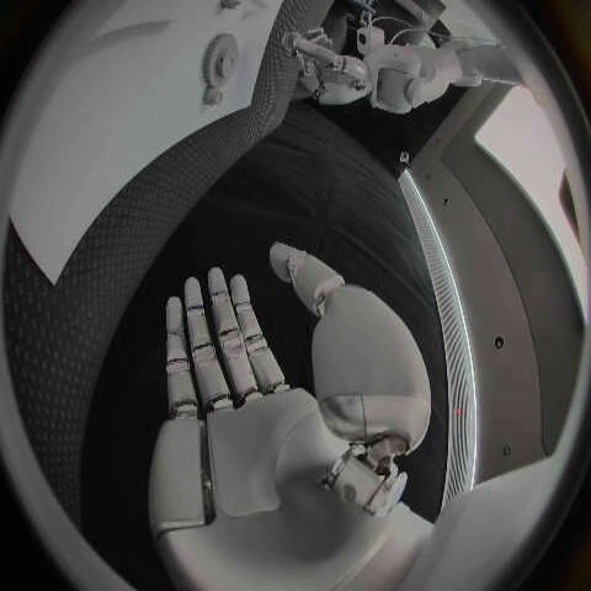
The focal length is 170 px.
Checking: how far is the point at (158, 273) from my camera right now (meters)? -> Around 0.206 meters.
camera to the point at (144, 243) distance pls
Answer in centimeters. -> Around 16.5 centimeters.
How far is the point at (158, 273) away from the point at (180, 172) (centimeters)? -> Around 12.5 centimeters.
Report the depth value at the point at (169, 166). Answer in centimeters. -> Around 14.9 centimeters.
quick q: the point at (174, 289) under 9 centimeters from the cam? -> No.
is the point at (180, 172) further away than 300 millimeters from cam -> No.
